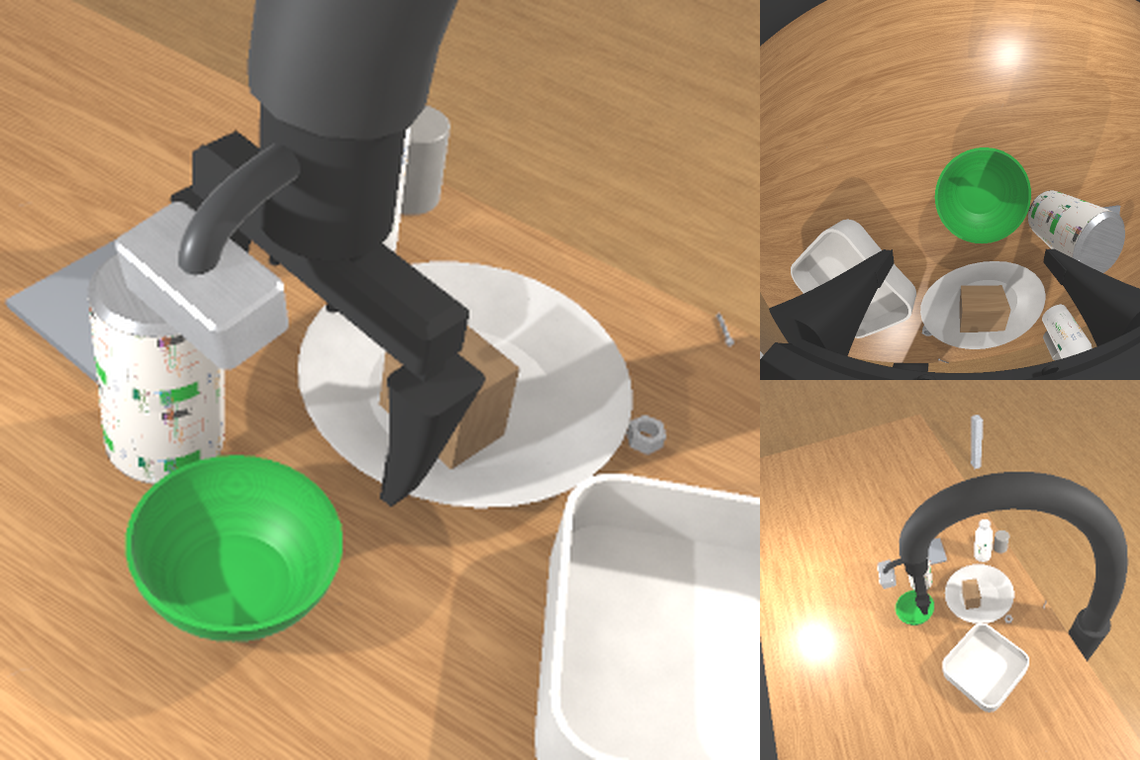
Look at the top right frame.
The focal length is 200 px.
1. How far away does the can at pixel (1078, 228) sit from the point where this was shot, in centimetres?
around 13.8 centimetres
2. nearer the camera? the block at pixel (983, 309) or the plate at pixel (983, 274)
the block
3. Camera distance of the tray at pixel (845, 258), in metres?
around 0.264 metres
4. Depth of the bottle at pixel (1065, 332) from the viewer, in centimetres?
around 21.3 centimetres
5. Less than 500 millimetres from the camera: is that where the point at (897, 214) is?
yes
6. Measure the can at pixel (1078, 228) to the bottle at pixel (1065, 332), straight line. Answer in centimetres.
around 21.6 centimetres
